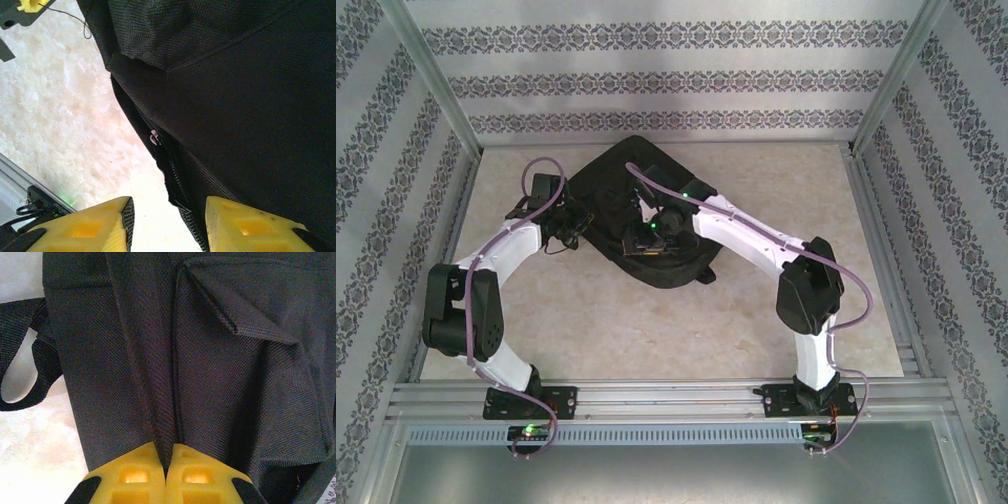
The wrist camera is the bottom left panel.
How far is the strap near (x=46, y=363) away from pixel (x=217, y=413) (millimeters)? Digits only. 111
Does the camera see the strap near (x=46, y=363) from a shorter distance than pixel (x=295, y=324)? yes
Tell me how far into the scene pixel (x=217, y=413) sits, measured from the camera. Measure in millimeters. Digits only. 127
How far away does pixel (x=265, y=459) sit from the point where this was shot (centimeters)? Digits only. 14.1
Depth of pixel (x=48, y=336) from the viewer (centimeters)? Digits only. 12.9
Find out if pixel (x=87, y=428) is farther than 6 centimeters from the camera yes
